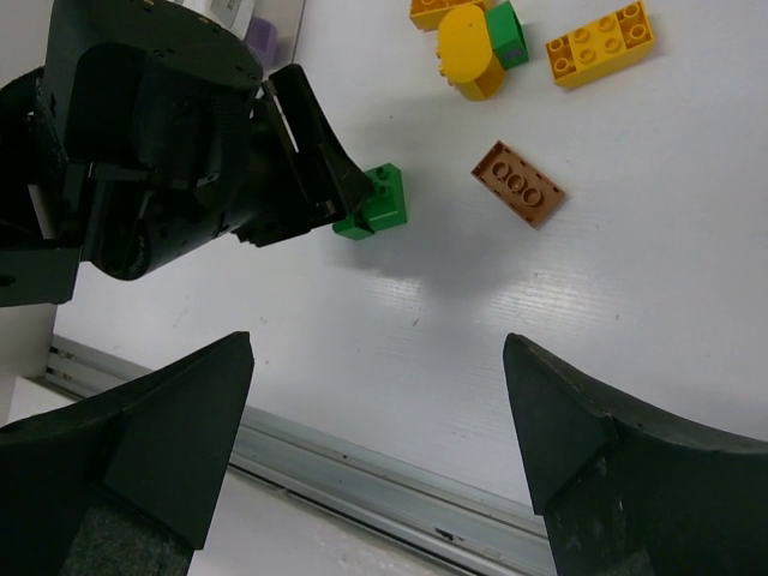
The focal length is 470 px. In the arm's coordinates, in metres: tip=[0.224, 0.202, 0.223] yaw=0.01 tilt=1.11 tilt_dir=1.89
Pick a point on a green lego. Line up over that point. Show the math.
Green lego: at (508, 41)
Spot straight below the gripper: (543, 352)
Gap right in the image ≈ -0.005 m
Gap up in the image ≈ 0.215 m
Image right, in the arm's axes = (cos(yaw), sin(yaw)) = (cos(0.01), sin(0.01)) = (1.000, 0.010)
Image up, in the arm's axes = (-sin(yaw), cos(yaw)) = (-0.010, 1.000)
Move = gap right × image right + gap up × image up = -0.005 × (1.000, 0.010) + 0.215 × (-0.010, 1.000) = (-0.007, 0.215) m
New position = tip + move = (0.224, 0.202) + (-0.007, 0.215) = (0.217, 0.417) m
Distance to move = √((-0.007)² + 0.215²) = 0.215 m
Lined up already (within 0.02 m)? 0.215 ≥ 0.02, so no
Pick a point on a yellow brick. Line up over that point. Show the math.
Yellow brick: at (617, 41)
Spot straight below the gripper: (543, 352)
Gap right in the image ≈ 0.062 m
Gap up in the image ≈ 0.197 m
Image right, in the arm's axes = (cos(yaw), sin(yaw)) = (cos(0.01), sin(0.01)) = (1.000, 0.010)
Image up, in the arm's axes = (-sin(yaw), cos(yaw)) = (-0.010, 1.000)
Move = gap right × image right + gap up × image up = 0.062 × (1.000, 0.010) + 0.197 × (-0.010, 1.000) = (0.060, 0.198) m
New position = tip + move = (0.224, 0.202) + (0.060, 0.198) = (0.284, 0.400) m
Distance to move = √(0.060² + 0.198²) = 0.207 m
Lined up already (within 0.02 m)? 0.207 ≥ 0.02, so no
